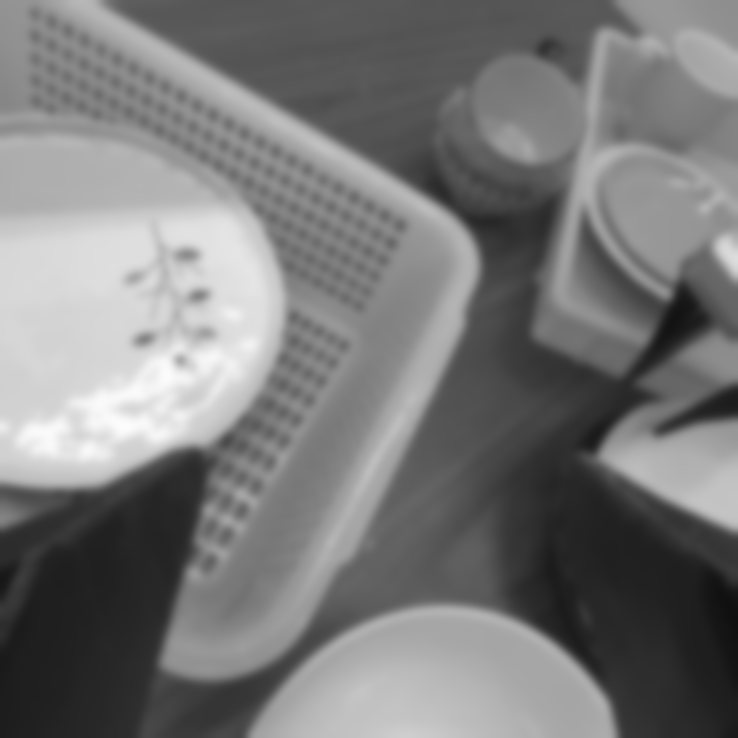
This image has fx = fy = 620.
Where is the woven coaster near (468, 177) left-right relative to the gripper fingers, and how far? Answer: Just about 2 in right.
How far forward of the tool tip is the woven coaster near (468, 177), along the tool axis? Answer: About 13 in along the axis.
